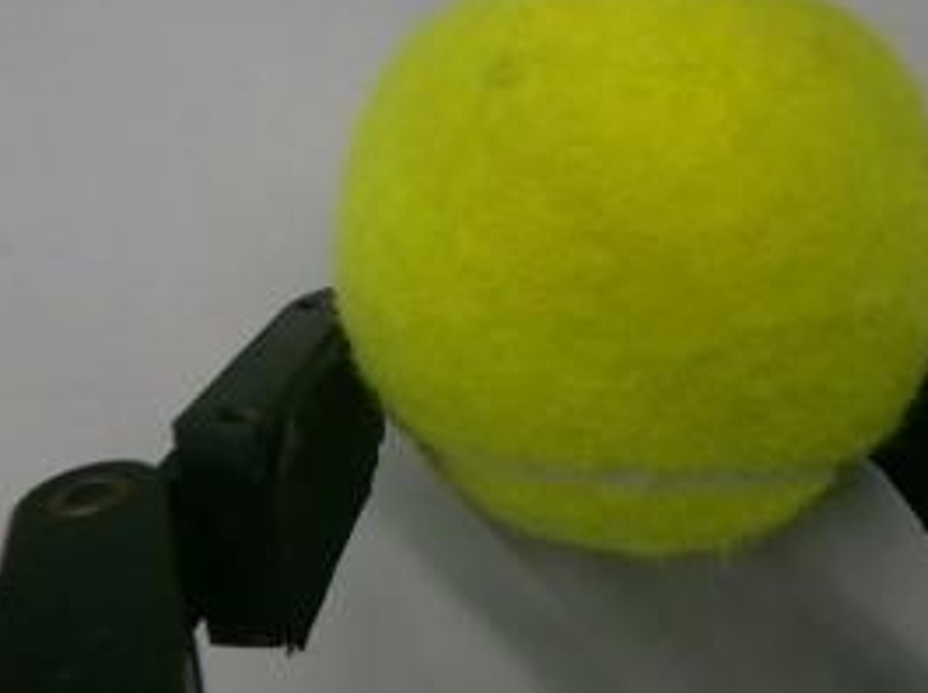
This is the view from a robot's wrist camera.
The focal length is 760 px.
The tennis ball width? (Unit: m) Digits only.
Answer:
0.054
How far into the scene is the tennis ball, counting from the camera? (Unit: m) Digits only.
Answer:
0.056
